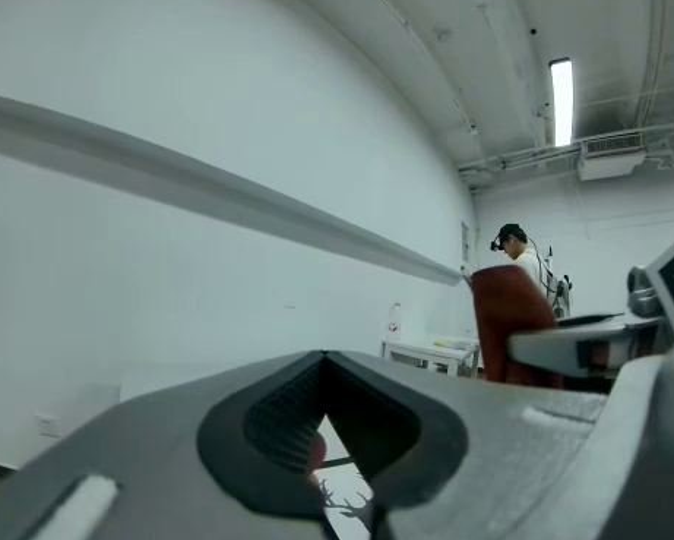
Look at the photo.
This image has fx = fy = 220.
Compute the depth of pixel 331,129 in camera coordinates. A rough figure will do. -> about 109cm
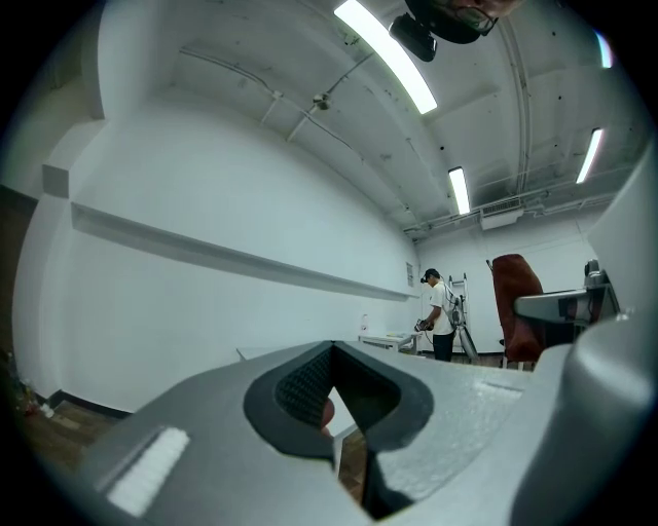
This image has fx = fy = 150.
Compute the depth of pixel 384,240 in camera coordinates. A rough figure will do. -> about 265cm
